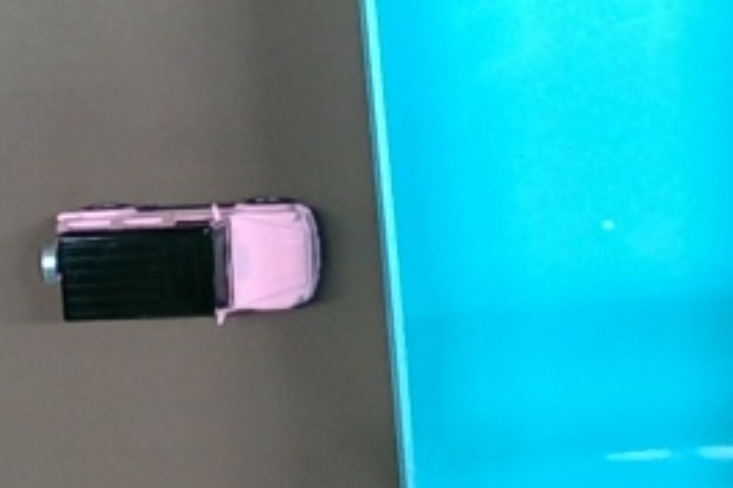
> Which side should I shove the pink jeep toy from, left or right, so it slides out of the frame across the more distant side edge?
Left
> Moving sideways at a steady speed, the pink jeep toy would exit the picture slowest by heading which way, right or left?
Right
